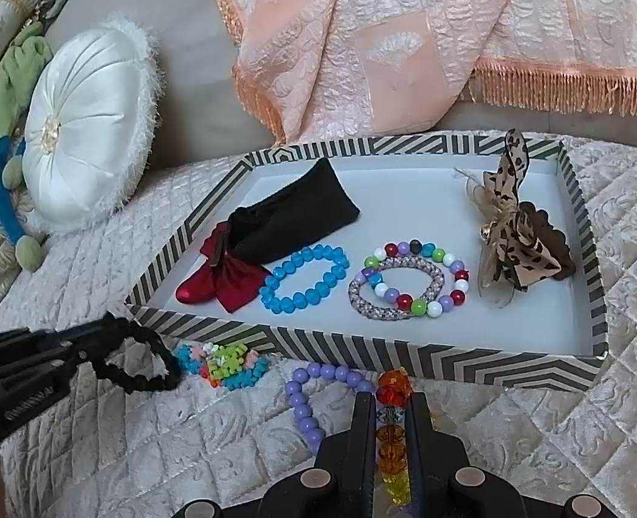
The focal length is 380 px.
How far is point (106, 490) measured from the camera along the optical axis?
7.38 inches

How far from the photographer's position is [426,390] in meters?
0.185

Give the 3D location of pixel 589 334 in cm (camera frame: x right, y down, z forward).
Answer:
(14.1, 3.6, 15.7)

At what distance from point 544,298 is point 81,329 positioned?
29.7 centimetres

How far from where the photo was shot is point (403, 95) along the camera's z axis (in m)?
0.393

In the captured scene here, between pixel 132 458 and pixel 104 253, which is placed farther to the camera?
pixel 104 253

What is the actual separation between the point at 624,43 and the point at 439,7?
0.199 metres

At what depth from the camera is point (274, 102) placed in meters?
0.488

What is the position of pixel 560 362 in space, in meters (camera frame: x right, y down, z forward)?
(0.107, 0.044, 0.138)

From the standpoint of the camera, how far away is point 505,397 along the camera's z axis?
166 mm

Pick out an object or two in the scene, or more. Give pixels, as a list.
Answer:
- orange bracelet (392, 441)

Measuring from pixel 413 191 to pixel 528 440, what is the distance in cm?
23.1

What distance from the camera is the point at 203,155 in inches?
25.14

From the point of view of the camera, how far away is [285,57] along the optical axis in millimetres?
429

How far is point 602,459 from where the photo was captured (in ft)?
0.395

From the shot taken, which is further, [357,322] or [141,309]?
[141,309]

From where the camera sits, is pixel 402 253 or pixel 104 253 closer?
pixel 402 253

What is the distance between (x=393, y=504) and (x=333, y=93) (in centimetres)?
44.6
